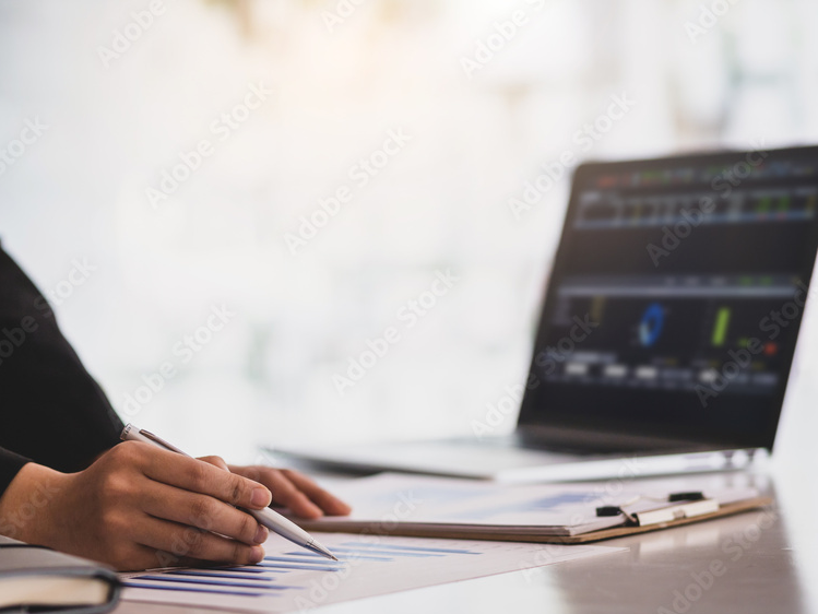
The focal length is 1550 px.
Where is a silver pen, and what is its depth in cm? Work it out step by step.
Pixel: (258, 515)
Edges: (125, 425), (334, 558)
Size in pixels = √((334 − 125)² + (558 − 425)²) = 248 px
Physical size ≈ 14.1 cm
Depth = focal length × physical size / size in pixels = 1550 × 14.1 / 248 = 88.1 cm
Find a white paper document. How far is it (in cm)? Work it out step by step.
Pixel: (344, 577)
Edges: (126, 594), (619, 551)
Size in pixels = √((619 − 126)² + (594 − 551)²) = 495 px
Physical size ≈ 27.6 cm
Depth = focal length × physical size / size in pixels = 1550 × 27.6 / 495 = 86.4 cm
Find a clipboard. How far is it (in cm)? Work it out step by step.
Pixel: (559, 533)
Edges: (304, 527), (772, 500)
Size in pixels = √((772 − 304)² + (527 − 500)²) = 469 px
Physical size ≈ 30.0 cm
Depth = focal length × physical size / size in pixels = 1550 × 30.0 / 469 = 99.1 cm
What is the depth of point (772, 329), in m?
1.335
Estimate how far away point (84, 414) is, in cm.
113.3
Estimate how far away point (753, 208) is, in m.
1.386
